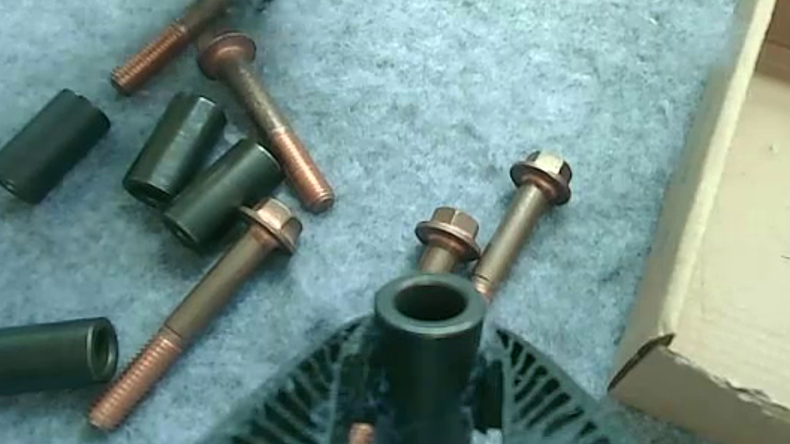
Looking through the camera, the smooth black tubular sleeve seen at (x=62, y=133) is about 207mm away.
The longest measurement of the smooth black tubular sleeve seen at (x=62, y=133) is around 35mm.
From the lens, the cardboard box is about 196mm away.
